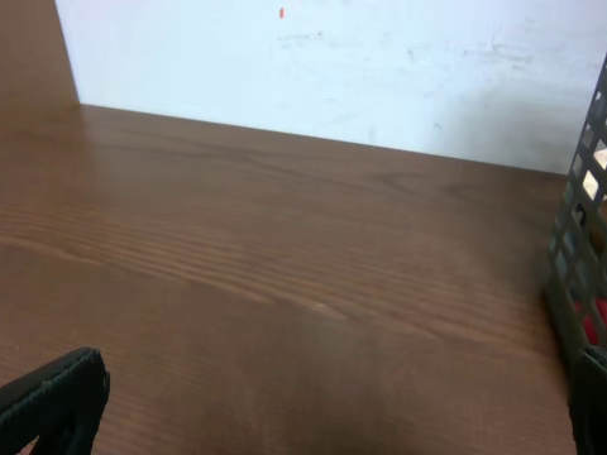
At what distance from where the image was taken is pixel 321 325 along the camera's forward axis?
325mm

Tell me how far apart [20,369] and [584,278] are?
39.2 cm

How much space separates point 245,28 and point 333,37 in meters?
0.125

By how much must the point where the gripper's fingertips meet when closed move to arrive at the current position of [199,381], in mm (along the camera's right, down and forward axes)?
(-70, 70, 183)

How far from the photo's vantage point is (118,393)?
26.7 cm

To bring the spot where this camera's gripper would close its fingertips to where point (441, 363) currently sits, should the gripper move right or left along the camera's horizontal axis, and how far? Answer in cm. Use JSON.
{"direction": "right", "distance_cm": 10.2}

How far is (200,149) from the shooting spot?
58.0cm

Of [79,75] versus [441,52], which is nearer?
[441,52]

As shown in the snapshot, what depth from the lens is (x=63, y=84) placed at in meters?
0.675

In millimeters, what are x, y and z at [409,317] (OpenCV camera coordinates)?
(87, 74, 336)

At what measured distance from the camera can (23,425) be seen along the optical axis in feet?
0.230

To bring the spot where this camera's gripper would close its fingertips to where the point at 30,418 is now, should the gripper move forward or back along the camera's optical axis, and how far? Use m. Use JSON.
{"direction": "back", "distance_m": 0.023}

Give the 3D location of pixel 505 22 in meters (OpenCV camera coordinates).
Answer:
(0.245, -0.250, 0.494)

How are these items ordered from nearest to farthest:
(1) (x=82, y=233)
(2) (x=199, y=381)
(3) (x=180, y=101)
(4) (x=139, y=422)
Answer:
(4) (x=139, y=422) → (2) (x=199, y=381) → (1) (x=82, y=233) → (3) (x=180, y=101)

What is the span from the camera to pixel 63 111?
26.56 inches

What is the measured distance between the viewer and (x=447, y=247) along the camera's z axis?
0.421 meters

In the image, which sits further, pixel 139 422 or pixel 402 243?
pixel 402 243

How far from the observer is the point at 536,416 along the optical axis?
8.4cm

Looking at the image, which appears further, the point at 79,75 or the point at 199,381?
the point at 79,75

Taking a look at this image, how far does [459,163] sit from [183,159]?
0.387m

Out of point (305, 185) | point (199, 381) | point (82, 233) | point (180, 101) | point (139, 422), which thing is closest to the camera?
point (139, 422)

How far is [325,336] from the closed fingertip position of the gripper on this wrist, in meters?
0.228

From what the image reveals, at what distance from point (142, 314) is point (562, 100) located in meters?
0.556

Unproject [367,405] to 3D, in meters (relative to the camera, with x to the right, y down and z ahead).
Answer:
(0.042, 0.117, 0.270)

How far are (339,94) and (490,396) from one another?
17.62 inches

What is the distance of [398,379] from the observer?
28.8 cm

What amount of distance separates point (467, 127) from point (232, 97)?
0.352 meters
